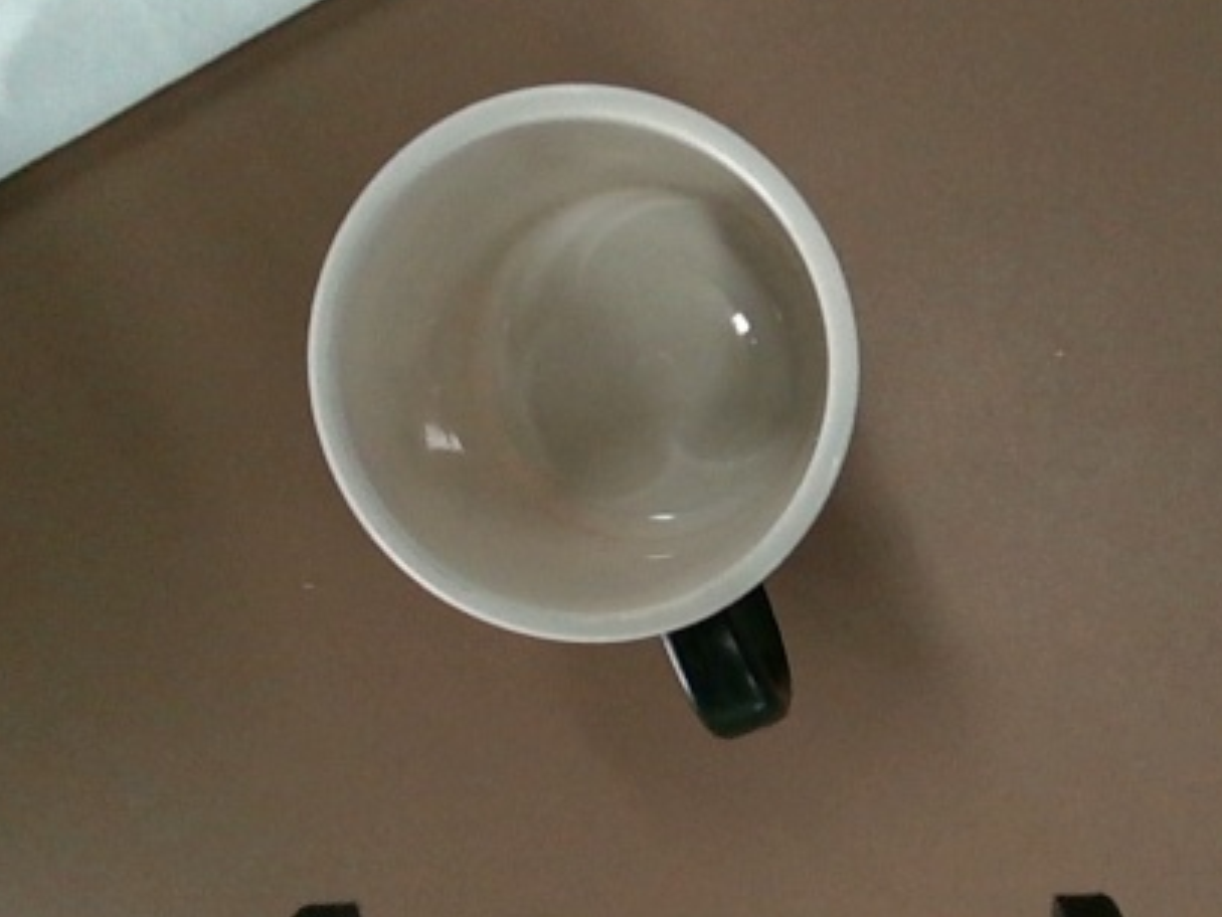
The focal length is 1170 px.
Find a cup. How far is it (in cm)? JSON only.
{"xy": [583, 366], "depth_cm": 28.7}
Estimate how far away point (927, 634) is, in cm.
29.3
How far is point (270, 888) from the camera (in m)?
0.30
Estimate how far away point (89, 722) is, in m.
0.30
